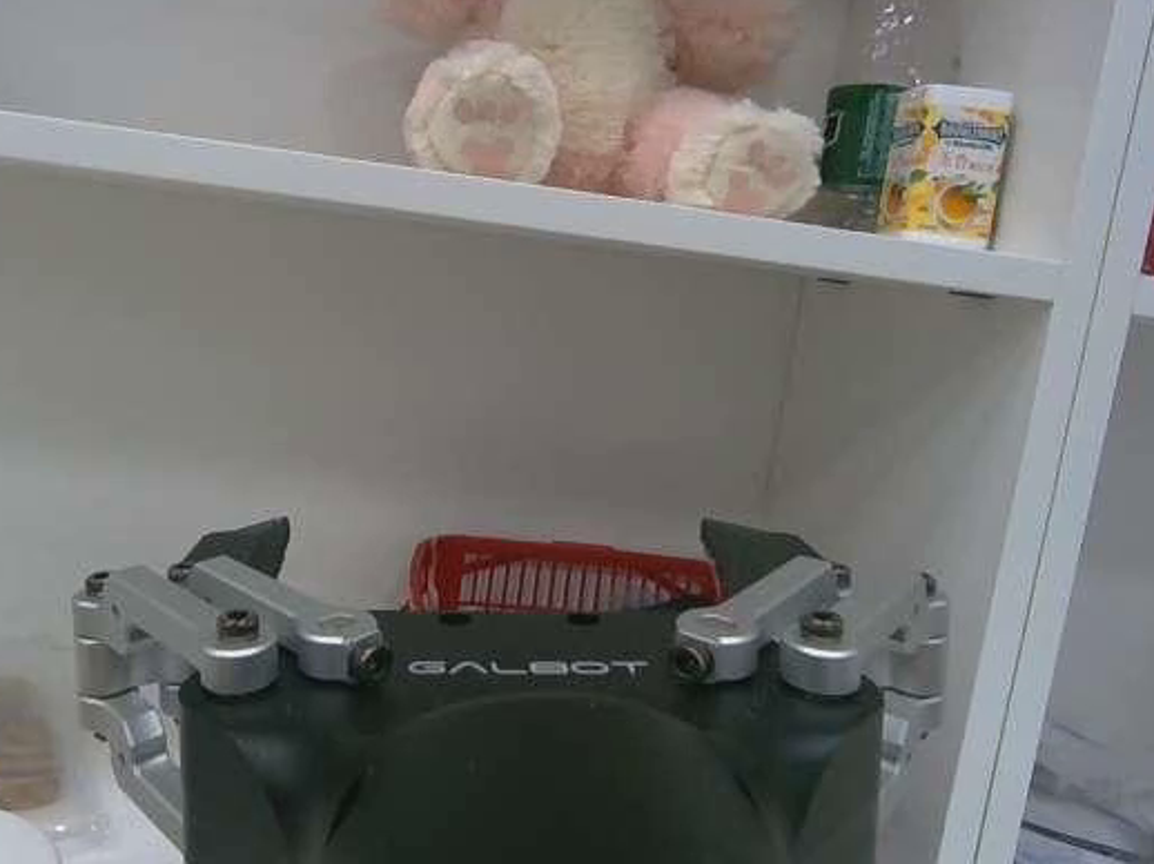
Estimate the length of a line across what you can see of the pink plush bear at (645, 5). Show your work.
Real size ≈ 23.0 cm
Opposite edges: (386, 5), (791, 5)
Size in the image = 791 - 386 = 405 px
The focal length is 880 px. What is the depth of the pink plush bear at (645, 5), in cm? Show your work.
Distance = focal length * real size / size in the image = 880 * 23.0 / 405 = 50.0 cm
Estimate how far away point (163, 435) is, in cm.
60.1
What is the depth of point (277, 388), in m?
0.604
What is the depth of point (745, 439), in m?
0.633
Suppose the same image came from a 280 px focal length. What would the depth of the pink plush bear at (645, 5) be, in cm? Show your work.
Distance = focal length * real size / size in the image = 280 * 23.0 / 405 = 15.9 cm
